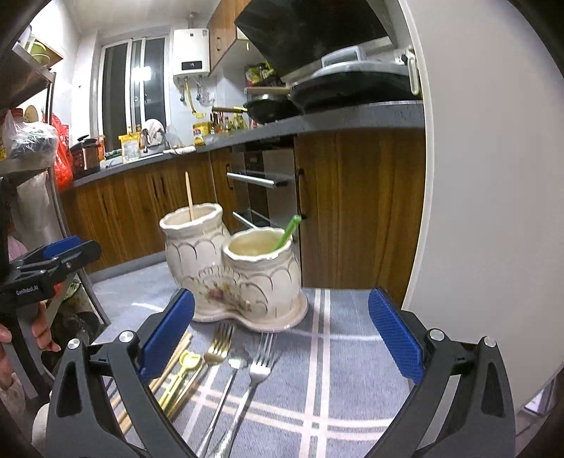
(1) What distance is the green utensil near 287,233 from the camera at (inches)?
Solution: 9.5 in
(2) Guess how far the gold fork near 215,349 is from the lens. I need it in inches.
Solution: 9.5 in
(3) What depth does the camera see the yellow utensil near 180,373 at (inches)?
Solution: 7.6 in
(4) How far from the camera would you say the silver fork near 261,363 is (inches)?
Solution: 8.7 in
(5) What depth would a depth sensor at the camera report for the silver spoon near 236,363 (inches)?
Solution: 8.7 in
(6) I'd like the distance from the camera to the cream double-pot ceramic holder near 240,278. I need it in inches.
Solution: 8.9 in
